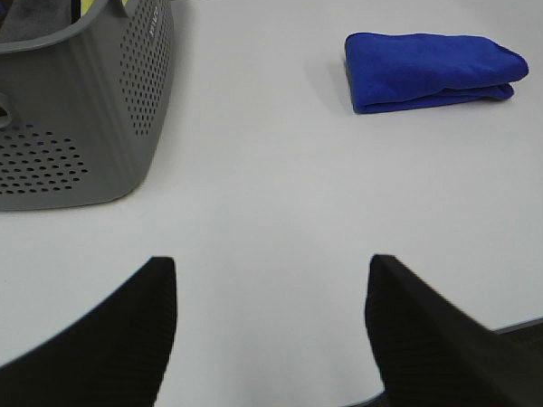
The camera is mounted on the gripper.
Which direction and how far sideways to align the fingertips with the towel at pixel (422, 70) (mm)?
170 millimeters to the right
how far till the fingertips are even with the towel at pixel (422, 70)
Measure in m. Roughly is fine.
about 0.39 meters
